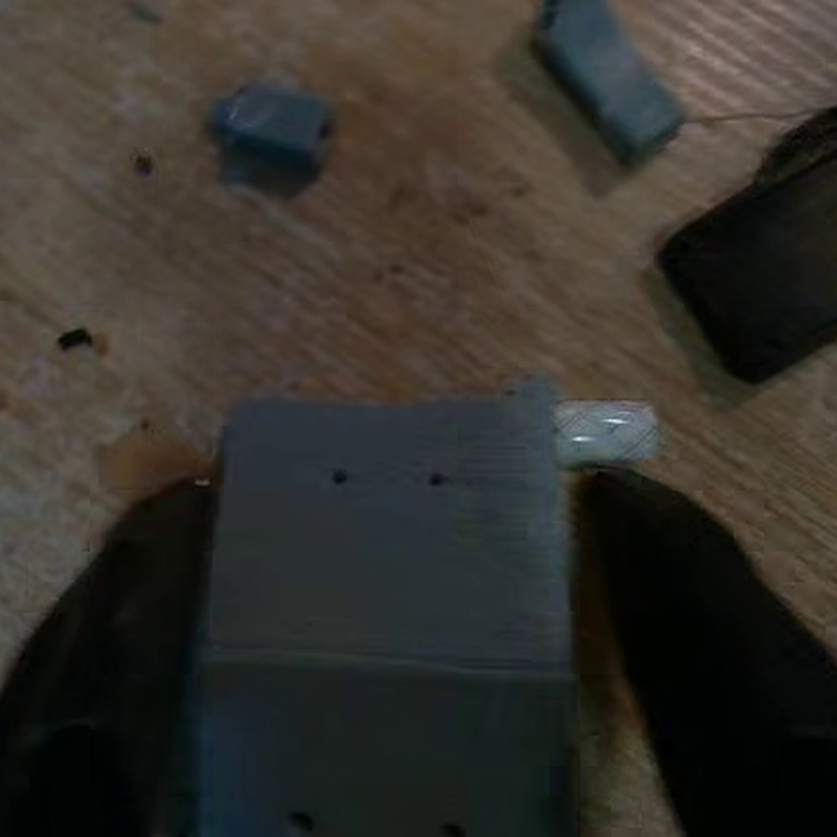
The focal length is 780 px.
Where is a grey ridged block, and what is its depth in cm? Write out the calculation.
Location: (387, 661)
Edges: (207, 619), (569, 619)
Size in the image = 569 - 207 = 362 px
Real size ~ 4.2 cm
Depth = focal length * real size / size in the image = 780 * 4.2 / 362 = 9.0 cm
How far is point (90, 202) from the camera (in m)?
0.118
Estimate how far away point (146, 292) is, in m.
0.116
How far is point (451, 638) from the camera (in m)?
0.089
